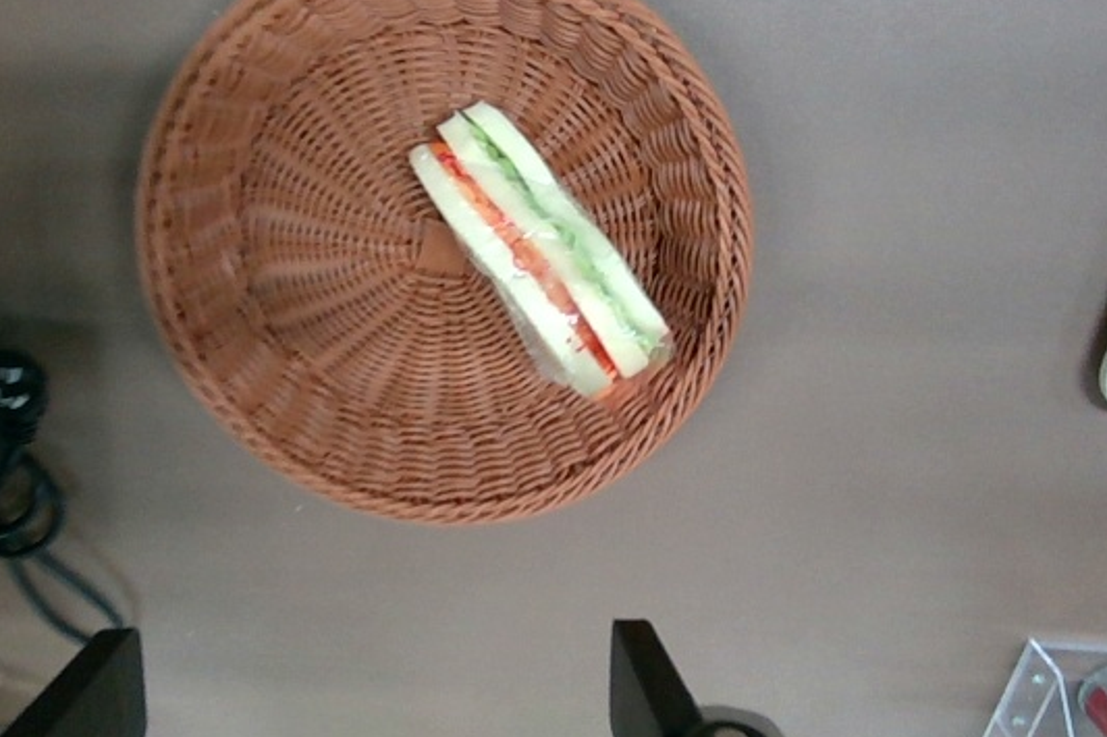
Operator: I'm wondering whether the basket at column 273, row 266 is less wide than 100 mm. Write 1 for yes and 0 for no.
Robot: 0
